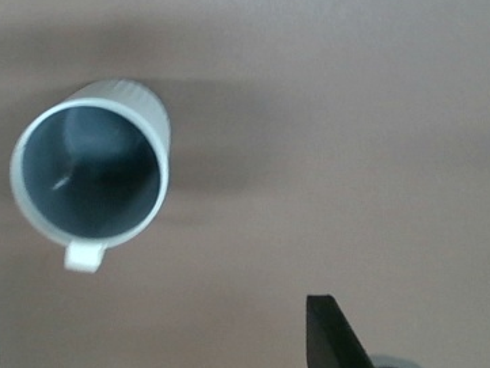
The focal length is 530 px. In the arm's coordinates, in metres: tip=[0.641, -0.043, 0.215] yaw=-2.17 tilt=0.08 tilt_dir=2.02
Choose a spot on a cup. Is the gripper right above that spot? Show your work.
Cup: pixel (91, 159)
Where the gripper would land: (180, 142)
Offset right in the picture ≈ -0.065 m
Offset up in the picture ≈ -0.012 m
Picture right, in the arm's axes = (cos(yaw), sin(yaw)) = (cos(-2.17), sin(-2.17)) = (-0.564, -0.826)
Picture up, in the arm's axes = (-sin(yaw), cos(yaw)) = (0.826, -0.564)
Move = offset right * picture right + offset up * picture up = -0.065 * (-0.564, -0.826) + (-0.012) * (0.826, -0.564) = (0.027, 0.060) m
Target = tip + move = (0.641, -0.043) + (0.027, 0.060) = (0.668, 0.017) m
Distance to move = sqrt(0.027^2 + 0.060^2) = 0.066 m
Lined up (within 0.02 m)? 0.066 >= 0.02, so no
